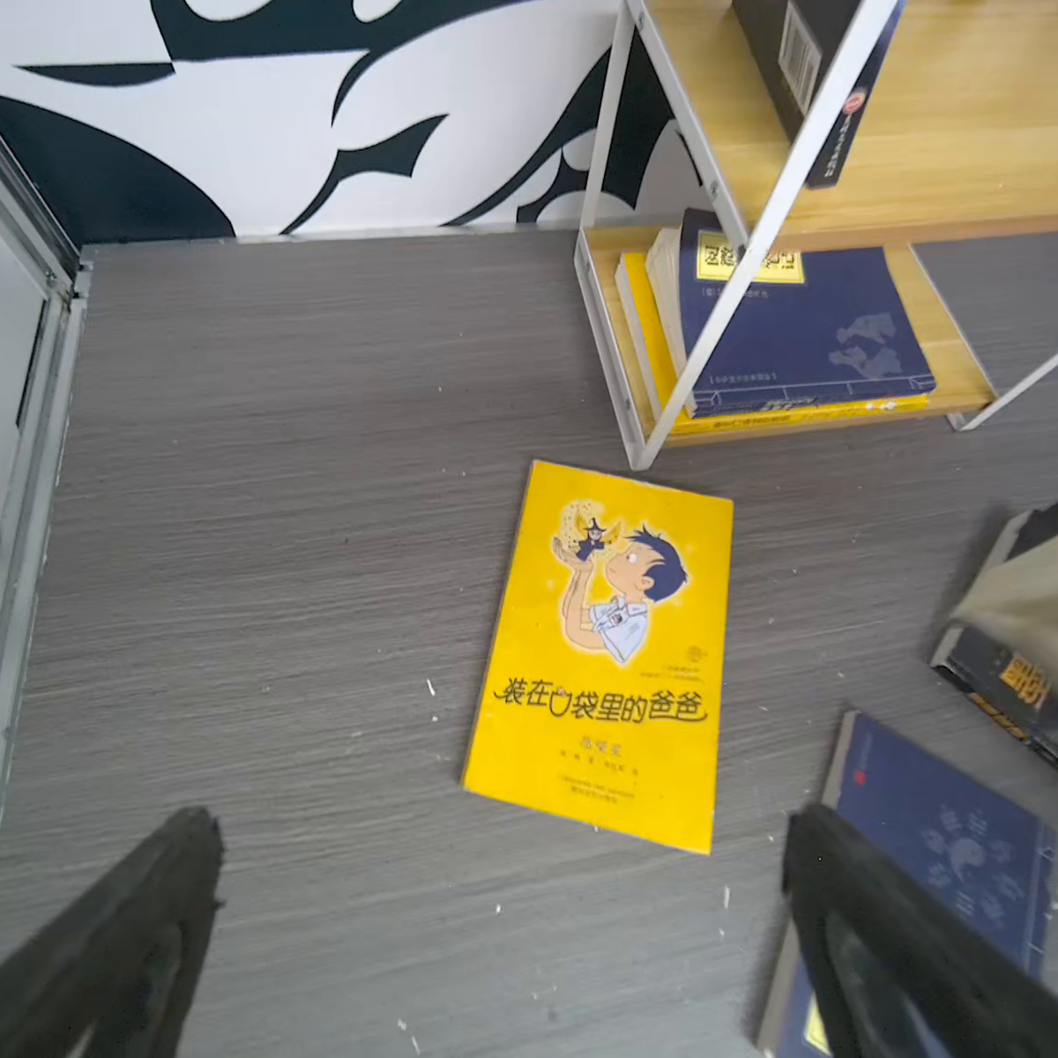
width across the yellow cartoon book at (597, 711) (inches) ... 5.6
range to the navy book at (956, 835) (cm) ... 35.5
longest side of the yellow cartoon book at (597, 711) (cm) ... 20.9
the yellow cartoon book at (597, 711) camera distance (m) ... 0.364
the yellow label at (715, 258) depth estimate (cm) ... 41.7
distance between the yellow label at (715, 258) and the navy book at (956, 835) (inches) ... 14.7
